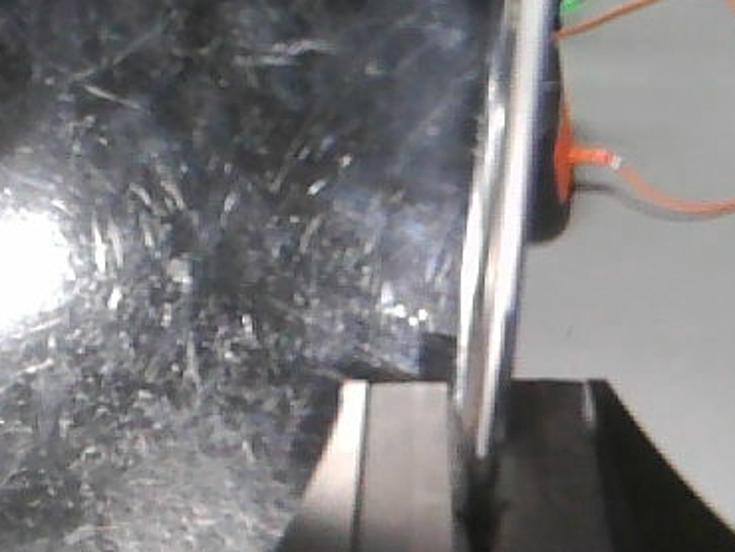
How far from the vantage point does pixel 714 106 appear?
1067 mm

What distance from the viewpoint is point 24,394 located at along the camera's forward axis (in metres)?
0.18

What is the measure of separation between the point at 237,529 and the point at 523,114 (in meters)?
0.09

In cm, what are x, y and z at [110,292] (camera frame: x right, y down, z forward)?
(-4.5, 0.3, 18.1)

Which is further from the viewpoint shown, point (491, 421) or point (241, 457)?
point (241, 457)

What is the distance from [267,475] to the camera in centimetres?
18.0

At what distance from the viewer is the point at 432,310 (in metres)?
0.17

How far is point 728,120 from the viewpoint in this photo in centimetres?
105.0

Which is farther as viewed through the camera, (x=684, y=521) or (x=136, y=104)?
(x=136, y=104)

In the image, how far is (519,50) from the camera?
0.14 meters

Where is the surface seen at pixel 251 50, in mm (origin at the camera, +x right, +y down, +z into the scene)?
(-22, -43, 186)

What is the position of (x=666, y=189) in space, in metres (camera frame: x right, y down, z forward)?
(0.335, -0.096, 1.070)

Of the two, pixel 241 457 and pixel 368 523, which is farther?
pixel 241 457

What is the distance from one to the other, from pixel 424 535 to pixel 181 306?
8.8 centimetres

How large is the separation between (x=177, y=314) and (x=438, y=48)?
0.07 metres

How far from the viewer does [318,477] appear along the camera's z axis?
0.11 metres

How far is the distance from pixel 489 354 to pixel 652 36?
1120 mm

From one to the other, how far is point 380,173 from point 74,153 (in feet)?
0.19

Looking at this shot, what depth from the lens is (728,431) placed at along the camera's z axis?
99.9 centimetres

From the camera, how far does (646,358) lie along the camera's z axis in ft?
3.42
